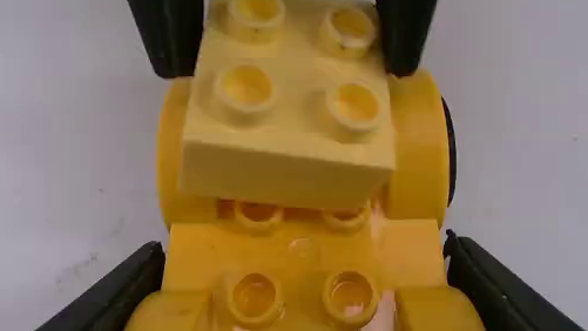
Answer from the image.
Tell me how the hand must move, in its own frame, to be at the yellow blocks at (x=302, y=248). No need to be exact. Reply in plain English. The yellow blocks at (x=302, y=248) are 1 millimetre left, 12 millimetres up and 7 millimetres back.
